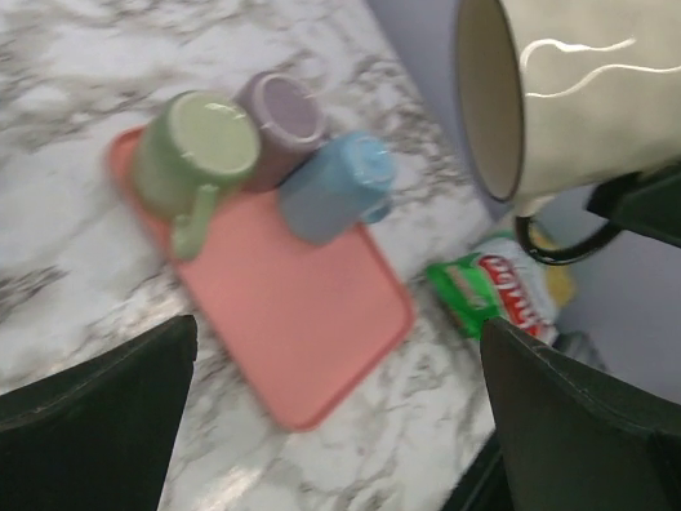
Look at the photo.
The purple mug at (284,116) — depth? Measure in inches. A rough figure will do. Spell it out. eighteen inches
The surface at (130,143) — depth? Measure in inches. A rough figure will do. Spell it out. eighteen inches
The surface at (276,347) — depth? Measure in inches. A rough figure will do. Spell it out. eighteen inches
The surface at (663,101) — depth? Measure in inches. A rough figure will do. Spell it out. seven inches
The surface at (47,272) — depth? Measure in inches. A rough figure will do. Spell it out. fifteen inches
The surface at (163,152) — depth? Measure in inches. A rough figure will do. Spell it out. fifteen inches
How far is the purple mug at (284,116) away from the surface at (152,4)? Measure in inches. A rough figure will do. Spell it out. eight inches
